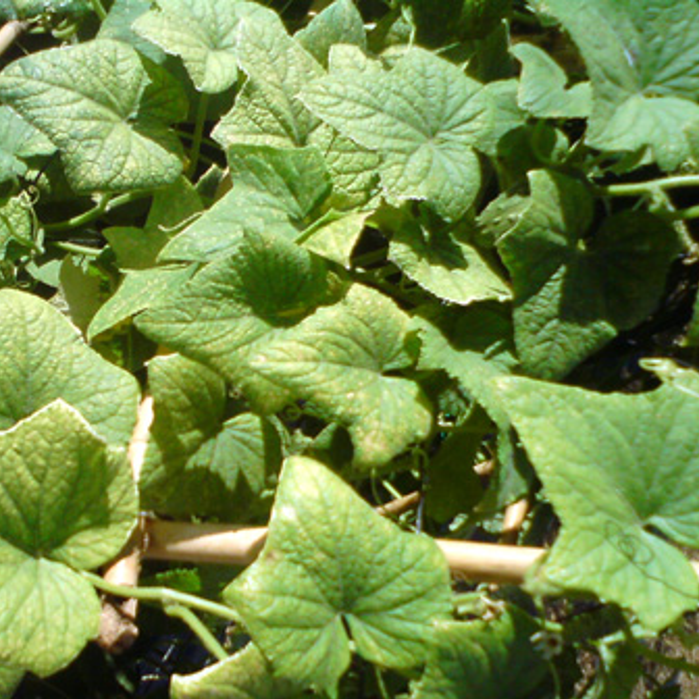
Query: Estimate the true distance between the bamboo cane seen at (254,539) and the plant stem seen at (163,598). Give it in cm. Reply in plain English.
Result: Estimated: 6.0 cm.
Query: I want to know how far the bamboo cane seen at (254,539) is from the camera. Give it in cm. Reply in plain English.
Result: 77.9 cm or so.
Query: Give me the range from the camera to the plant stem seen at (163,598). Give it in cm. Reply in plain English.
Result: Roughly 78.7 cm from the viewpoint.
